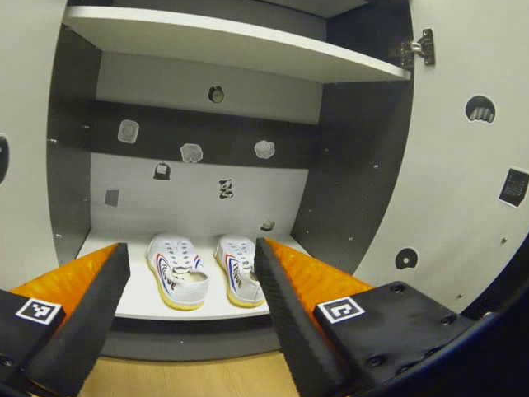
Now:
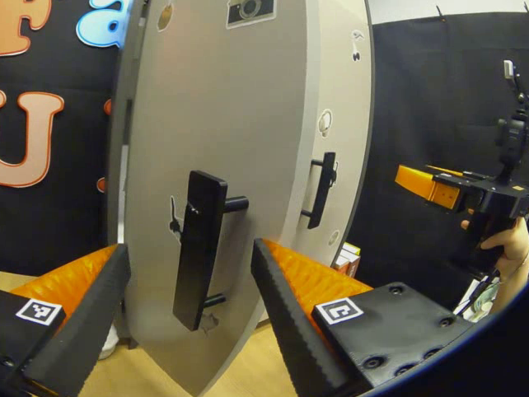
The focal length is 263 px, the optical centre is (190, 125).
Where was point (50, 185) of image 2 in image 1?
hidden
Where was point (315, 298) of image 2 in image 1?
on the gripper
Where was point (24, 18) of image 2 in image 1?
hidden
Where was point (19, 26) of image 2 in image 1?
hidden
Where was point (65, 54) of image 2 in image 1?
hidden
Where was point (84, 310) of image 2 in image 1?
on the gripper
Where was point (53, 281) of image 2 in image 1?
on the gripper
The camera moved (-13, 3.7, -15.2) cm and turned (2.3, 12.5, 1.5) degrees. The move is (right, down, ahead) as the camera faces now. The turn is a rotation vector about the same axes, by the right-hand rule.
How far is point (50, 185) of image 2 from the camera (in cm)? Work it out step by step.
Same point in image 1: hidden, so can't triangulate
Depth by eye ≈ 68.2 cm
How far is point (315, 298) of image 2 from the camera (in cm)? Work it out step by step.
Same point in image 1: it moves with the camera, so can't triangulate
Depth by eye ≈ 7.8 cm
